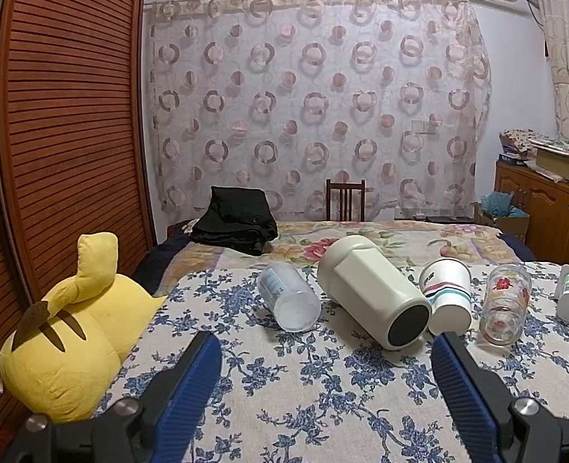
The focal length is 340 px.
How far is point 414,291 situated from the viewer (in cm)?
32.8

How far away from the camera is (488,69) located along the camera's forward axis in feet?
6.016

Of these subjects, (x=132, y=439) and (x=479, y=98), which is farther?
(x=479, y=98)

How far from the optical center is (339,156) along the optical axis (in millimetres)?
2145

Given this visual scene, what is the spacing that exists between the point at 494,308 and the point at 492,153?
7.244ft

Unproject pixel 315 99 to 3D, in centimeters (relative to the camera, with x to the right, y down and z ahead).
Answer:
(17.8, -83.0, 204.4)

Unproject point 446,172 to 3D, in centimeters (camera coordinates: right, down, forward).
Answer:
(106.4, -40.5, 207.3)

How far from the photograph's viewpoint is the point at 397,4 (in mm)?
1781

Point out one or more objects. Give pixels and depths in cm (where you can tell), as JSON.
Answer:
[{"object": "striped paper cup", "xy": [450, 297], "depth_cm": 33.8}, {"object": "blue-flowered cloth", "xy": [331, 434], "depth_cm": 24.4}, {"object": "black bag", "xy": [236, 221], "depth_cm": 133.1}, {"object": "yellow plush toy", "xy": [74, 339], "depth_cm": 52.9}, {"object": "clear plastic cup", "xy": [289, 297]}, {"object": "cream mug", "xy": [373, 291], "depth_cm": 34.1}]

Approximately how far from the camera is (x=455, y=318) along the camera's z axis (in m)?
0.334

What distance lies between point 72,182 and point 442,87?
209.6 centimetres

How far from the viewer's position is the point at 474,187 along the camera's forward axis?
209.4 centimetres

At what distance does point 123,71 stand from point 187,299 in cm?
102.7

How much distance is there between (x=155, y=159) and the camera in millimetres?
2212

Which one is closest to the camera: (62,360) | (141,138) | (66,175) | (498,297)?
(498,297)

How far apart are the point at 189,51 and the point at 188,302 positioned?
2033 mm

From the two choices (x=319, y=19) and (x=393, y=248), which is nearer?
(x=393, y=248)

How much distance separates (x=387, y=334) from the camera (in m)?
0.319
